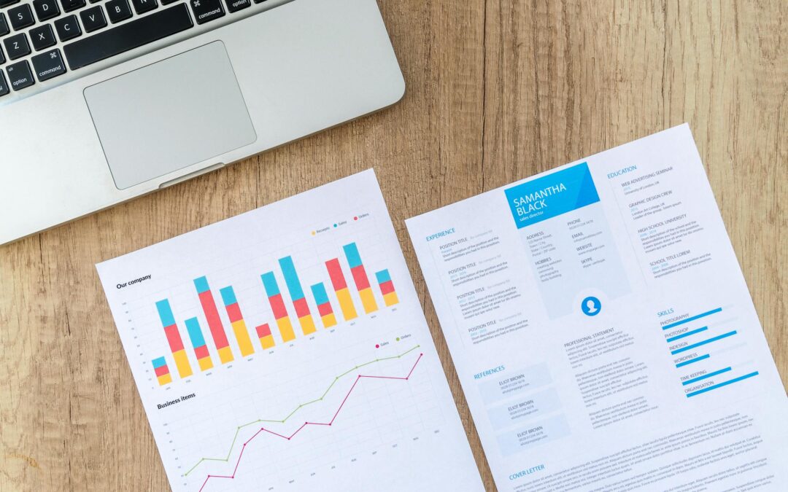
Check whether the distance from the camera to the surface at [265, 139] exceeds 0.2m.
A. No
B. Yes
B
